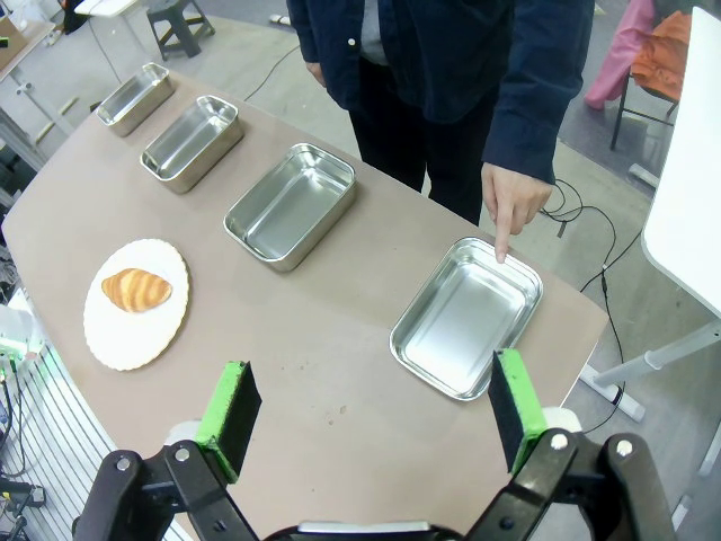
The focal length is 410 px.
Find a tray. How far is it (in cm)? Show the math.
Position in the image: (286, 213)
Opposite edges: (251, 251), (335, 157)
Size in pixels = √((335 - 251)² + (251 - 157)²) = 126 px
Actual size ≈ 18.9 cm
Depth = focal length × actual size / size in pixels = 410 × 18.9 / 126 = 61.5 cm
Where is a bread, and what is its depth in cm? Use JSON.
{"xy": [133, 290], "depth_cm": 56.5}
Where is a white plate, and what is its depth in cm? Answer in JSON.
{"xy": [126, 340], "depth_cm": 56.9}
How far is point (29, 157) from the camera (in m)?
1.757
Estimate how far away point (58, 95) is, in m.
2.361
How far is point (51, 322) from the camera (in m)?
0.617
